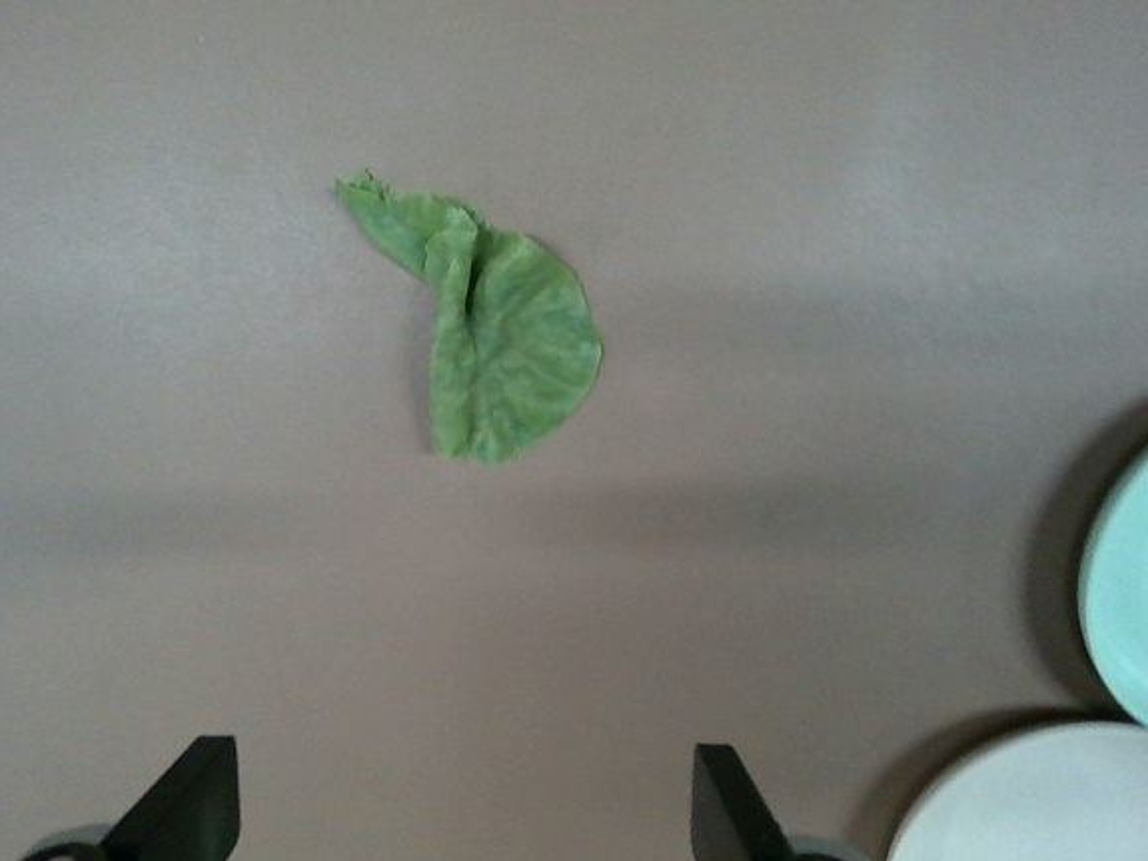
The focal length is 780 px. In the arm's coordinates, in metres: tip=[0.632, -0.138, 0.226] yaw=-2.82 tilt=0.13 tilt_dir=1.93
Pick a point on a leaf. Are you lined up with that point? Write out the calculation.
Leaf: pixel (516, 354)
Spot straight below the gripper: (492, 511)
Gap right in the image ≈ 0.013 m
Gap up in the image ≈ 0.078 m
Image right, in the arm's axes = (cos(yaw), sin(yaw)) = (cos(-2.82), sin(-2.82)) = (-0.949, -0.316)
Image up, in the arm's axes = (-sin(yaw), cos(yaw)) = (0.316, -0.949)
Move = gap right * image right + gap up * image up = 0.013 * (-0.949, -0.316) + 0.078 * (0.316, -0.949) = (0.012, -0.078) m
Target = tip + move = (0.632, -0.138) + (0.012, -0.078) = (0.644, -0.216) m
Distance to move = sqrt(0.012^2 + (-0.078)^2) = 0.079 m
Lined up (within 0.02 m)? 0.079 >= 0.02, so no
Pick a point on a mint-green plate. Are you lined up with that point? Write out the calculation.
Mint-green plate: pixel (1115, 560)
Spot straight below the gripper: (492, 511)
Gap right in the image ≈ 0.313 m
Gap up in the image ≈ -0.031 m
Image right, in the arm's axes = (cos(yaw), sin(yaw)) = (cos(-2.82), sin(-2.82)) = (-0.949, -0.316)
Image up, in the arm's axes = (-sin(yaw), cos(yaw)) = (0.316, -0.949)
Move = gap right * image right + gap up * image up = 0.313 * (-0.949, -0.316) + (-0.031) * (0.316, -0.949) = (-0.307, -0.069) m
Target = tip + move = (0.632, -0.138) + (-0.307, -0.069) = (0.325, -0.207) m
Distance to move = sqrt((-0.307)^2 + (-0.069)^2) = 0.315 m
Lined up (within 0.02 m)? 0.315 >= 0.02, so no
